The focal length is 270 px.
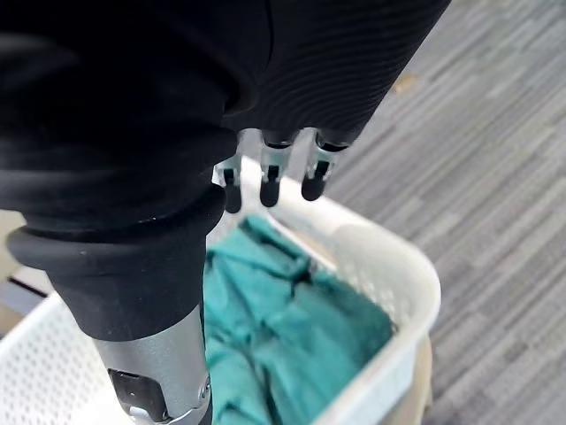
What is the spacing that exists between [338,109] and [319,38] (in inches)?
1.12

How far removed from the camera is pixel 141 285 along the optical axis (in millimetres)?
63

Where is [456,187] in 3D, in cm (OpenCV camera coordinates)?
(55.4, -10.9, 81.3)

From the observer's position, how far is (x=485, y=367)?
53.1 centimetres

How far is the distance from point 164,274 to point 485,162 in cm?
103.3

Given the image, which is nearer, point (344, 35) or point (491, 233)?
point (344, 35)

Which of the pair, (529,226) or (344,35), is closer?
(344,35)

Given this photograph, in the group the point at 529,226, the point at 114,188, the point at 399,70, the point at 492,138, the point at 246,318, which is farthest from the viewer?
the point at 492,138

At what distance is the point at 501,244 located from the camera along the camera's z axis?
656 millimetres

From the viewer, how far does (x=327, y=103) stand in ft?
0.279

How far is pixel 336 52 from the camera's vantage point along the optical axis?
0.220 feet

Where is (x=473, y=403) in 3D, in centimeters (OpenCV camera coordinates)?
(38.2, 34.5, 50.7)

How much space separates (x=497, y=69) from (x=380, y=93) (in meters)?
1.406

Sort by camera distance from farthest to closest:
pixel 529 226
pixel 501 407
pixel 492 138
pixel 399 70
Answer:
pixel 492 138, pixel 529 226, pixel 501 407, pixel 399 70

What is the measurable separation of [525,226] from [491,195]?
0.126 m

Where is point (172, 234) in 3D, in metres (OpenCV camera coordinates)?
(-0.023, 0.002, 0.060)

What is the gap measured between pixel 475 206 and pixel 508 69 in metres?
0.701

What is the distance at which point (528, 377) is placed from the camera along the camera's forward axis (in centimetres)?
49.1

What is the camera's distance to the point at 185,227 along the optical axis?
6.2cm

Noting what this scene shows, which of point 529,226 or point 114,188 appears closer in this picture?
point 114,188

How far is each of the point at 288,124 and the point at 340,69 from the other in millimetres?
25

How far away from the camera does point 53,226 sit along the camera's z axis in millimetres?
54

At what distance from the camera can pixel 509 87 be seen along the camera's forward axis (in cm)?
96.2
